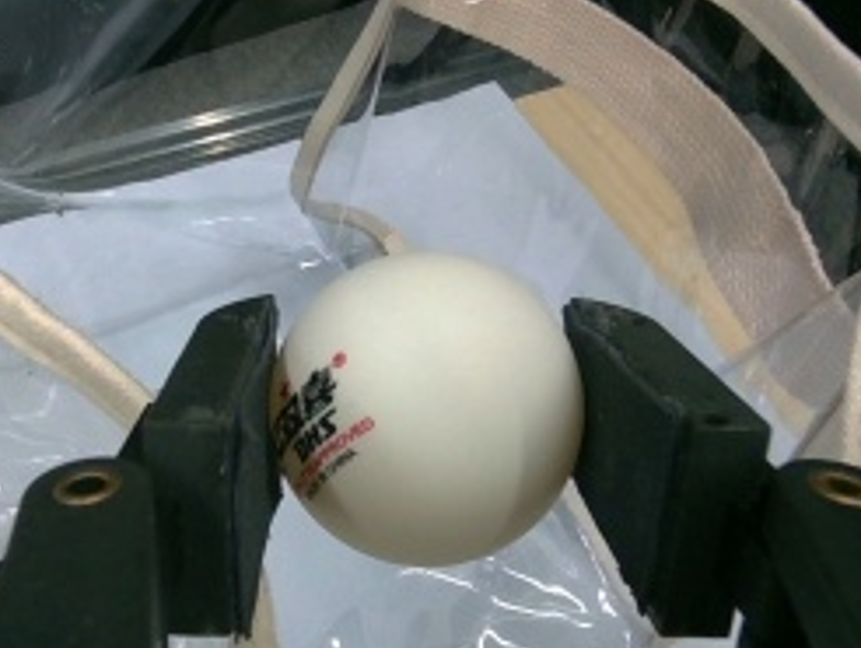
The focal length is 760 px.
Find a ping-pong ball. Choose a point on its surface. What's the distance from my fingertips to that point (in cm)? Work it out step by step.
Where the fingertips would meet: at (419, 359), depth ≈ 11.2 cm
Ping-pong ball: at (425, 411), depth ≈ 8.3 cm
Forward = object depth − fingertip depth = 8.3 − 11.2 = -2.9 cm
Right of the fingertips ≈ -0.2 cm
Down from the fingertips ≈ 0.4 cm
Distance = √(forward² + right² + down²) = √((-2.9)² + (-0.2)² + 0.4²) = 2.9 cm
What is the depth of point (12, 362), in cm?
30.9
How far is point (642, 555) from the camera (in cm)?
7.8
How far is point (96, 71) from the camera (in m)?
0.21
